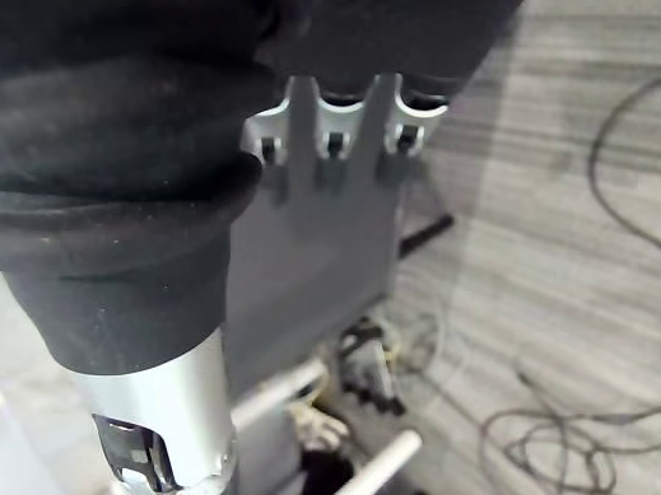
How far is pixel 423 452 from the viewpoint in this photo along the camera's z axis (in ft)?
3.848

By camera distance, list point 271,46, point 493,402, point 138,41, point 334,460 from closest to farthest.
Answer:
point 138,41 → point 271,46 → point 493,402 → point 334,460

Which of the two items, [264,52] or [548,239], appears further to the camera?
[548,239]

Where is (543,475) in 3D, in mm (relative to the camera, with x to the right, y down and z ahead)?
(468, 505, 896)

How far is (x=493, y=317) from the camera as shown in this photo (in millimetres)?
835

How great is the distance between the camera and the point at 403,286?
3.220 ft

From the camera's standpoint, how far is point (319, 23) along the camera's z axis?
72 millimetres

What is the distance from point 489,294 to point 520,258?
4.24 inches

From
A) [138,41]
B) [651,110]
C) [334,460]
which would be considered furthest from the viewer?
[334,460]

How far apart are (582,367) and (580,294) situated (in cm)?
15.0

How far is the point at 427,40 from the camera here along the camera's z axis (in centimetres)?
8.2

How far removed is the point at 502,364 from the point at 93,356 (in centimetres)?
92.9

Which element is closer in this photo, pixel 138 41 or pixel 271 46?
pixel 138 41

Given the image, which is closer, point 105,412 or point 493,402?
point 105,412

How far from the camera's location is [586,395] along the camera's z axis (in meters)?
0.758

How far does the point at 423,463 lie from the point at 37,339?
1.196 m

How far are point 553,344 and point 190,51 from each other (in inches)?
34.12

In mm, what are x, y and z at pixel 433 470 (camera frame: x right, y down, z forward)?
(301, 655, 1168)

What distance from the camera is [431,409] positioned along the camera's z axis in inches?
42.49

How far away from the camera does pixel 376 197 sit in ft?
1.762

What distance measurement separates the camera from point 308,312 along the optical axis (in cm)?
51.9

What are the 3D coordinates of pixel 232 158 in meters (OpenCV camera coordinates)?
(-0.016, -0.014, 0.061)

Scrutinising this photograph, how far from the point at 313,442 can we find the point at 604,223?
1116mm
